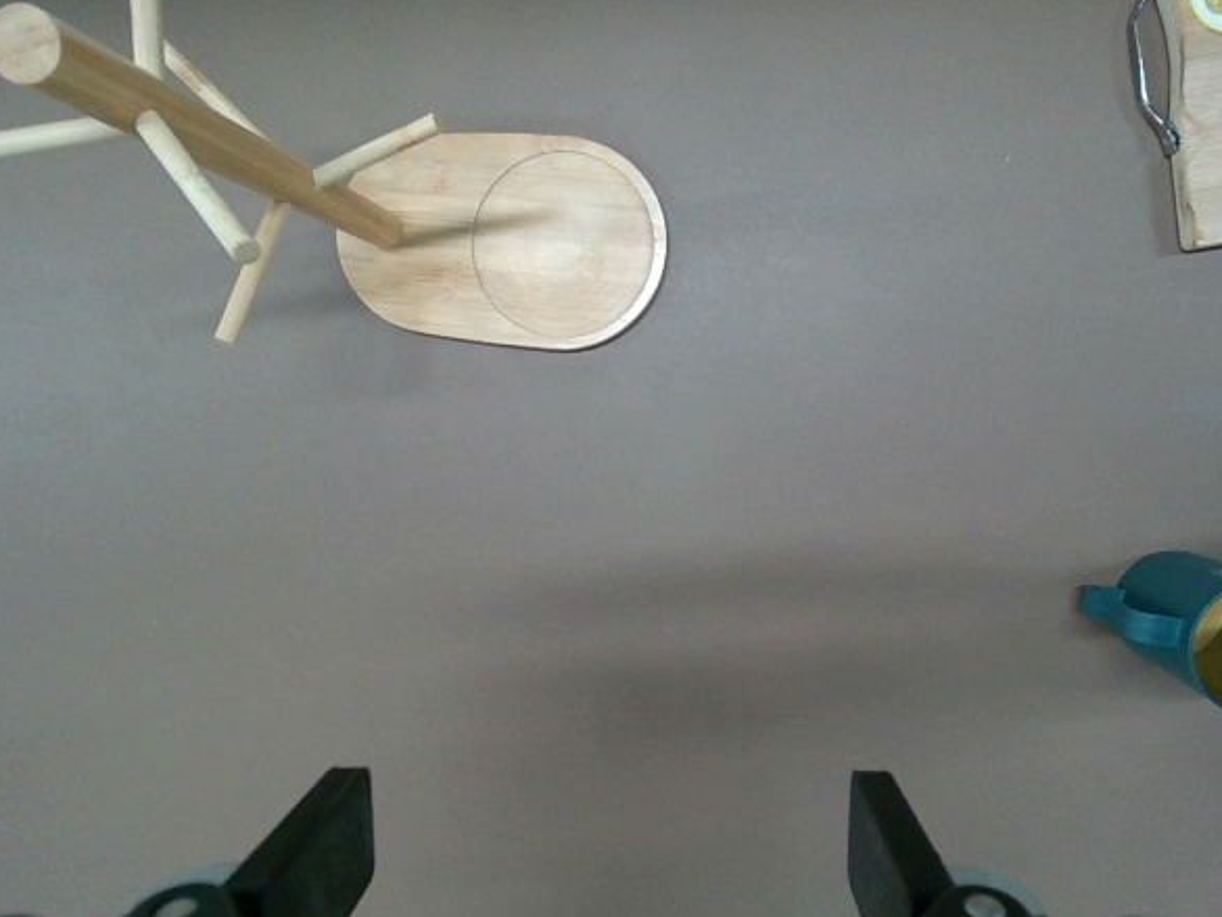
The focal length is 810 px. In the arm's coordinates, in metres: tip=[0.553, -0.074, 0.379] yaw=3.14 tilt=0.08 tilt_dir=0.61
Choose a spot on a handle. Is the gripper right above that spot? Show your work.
Handle: at (1106, 604)
Where the gripper would land: (685, 496)
Error right in the image: about 0.261 m
Error up in the image: about -0.066 m
Image right, in the arm's axes = (cos(yaw), sin(yaw)) = (cos(3.14), sin(3.14)) = (-1.000, 0.002)
Image up, in the arm's axes = (-sin(yaw), cos(yaw)) = (-0.002, -1.000)
Move = error right * image right + error up * image up = 0.261 * (-1.000, 0.002) + (-0.066) * (-0.002, -1.000) = (-0.261, 0.067) m
Target = tip + move = (0.553, -0.074) + (-0.261, 0.067) = (0.292, -0.007) m
Length of the move = sqrt((-0.261)^2 + 0.067^2) = 0.269 m
Lined up (within 0.02 m)? 0.269 >= 0.02, so no
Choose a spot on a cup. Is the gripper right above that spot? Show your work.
Cup: at (1189, 610)
Where the gripper would land: (685, 496)
Error right in the image: about 0.284 m
Error up in the image: about -0.055 m
Image right, in the arm's axes = (cos(yaw), sin(yaw)) = (cos(3.14), sin(3.14)) = (-1.000, 0.002)
Image up, in the arm's axes = (-sin(yaw), cos(yaw)) = (-0.002, -1.000)
Move = error right * image right + error up * image up = 0.284 * (-1.000, 0.002) + (-0.055) * (-0.002, -1.000) = (-0.284, 0.056) m
Target = tip + move = (0.553, -0.074) + (-0.284, 0.056) = (0.269, -0.018) m
Length of the move = sqrt((-0.284)^2 + 0.056^2) = 0.289 m
Lined up (within 0.02 m)? 0.289 >= 0.02, so no
